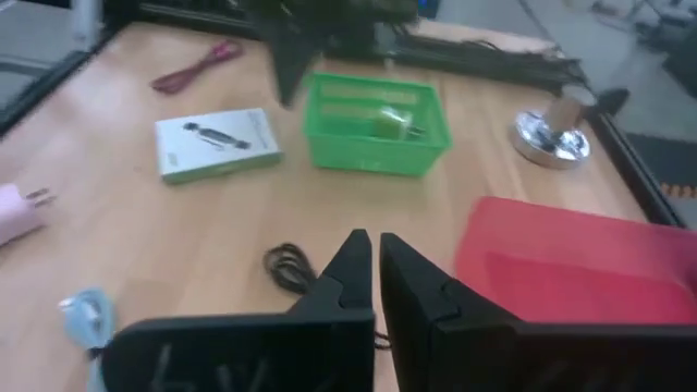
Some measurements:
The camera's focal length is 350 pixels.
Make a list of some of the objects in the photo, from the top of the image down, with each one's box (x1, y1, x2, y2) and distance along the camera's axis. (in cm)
silver metal stand: [71, 0, 103, 52], 47.0 cm
dark pink cable: [150, 40, 244, 95], 44.7 cm
green plastic basket: [304, 73, 452, 176], 43.9 cm
silver metal stand: [510, 85, 596, 169], 45.0 cm
white box: [156, 108, 282, 183], 36.5 cm
black cable: [262, 243, 391, 351], 30.5 cm
light blue cable: [59, 289, 114, 392], 24.6 cm

